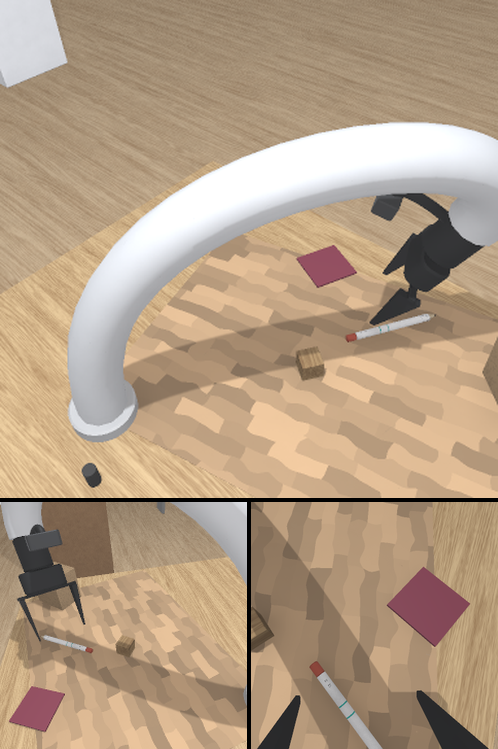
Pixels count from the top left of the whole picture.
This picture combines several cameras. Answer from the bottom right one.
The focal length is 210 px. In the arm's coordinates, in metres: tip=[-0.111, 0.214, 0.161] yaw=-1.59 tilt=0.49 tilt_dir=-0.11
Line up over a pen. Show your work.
Pen: pixel (345, 706)
Going straight down, the gripper lands at: (352, 692)
Offset right in the image ≈ -0.009 m
Offset up in the image ≈ -0.012 m
Image right, in the arm's axes = (cos(yaw), sin(yaw)) = (cos(-1.59), sin(-1.59)) = (-0.019, -1.000)
Image up, in the arm's axes = (-sin(yaw), cos(yaw)) = (1.000, -0.019)
Move = offset right * image right + offset up * image up = -0.009 * (-0.019, -1.000) + (-0.012) * (1.000, -0.019) = (-0.012, 0.009) m
New position = tip + move = (-0.111, 0.214) + (-0.012, 0.009) = (-0.123, 0.223) m
Distance to move = sqrt((-0.012)^2 + 0.009^2) = 0.015 m
Lined up before the move (within 0.02 m)? 0.015 < 0.02, so yes
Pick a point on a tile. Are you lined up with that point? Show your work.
Tile: pixel (428, 606)
Going straight down, the gripper lands at: (352, 692)
Offset right in the image ≈ 0.099 m
Offset up in the image ≈ 0.097 m
Image right, in the arm's axes = (cos(yaw), sin(yaw)) = (cos(-1.59), sin(-1.59)) = (-0.019, -1.000)
Image up, in the arm's axes = (-sin(yaw), cos(yaw)) = (1.000, -0.019)
Move = offset right * image right + offset up * image up = 0.099 * (-0.019, -1.000) + 0.097 * (1.000, -0.019) = (0.095, -0.101) m
New position = tip + move = (-0.111, 0.214) + (0.095, -0.101) = (-0.016, 0.113) m
Distance to move = sqrt(0.095^2 + (-0.101)^2) = 0.139 m
Lined up (within 0.02 m)? 0.139 >= 0.02, so no
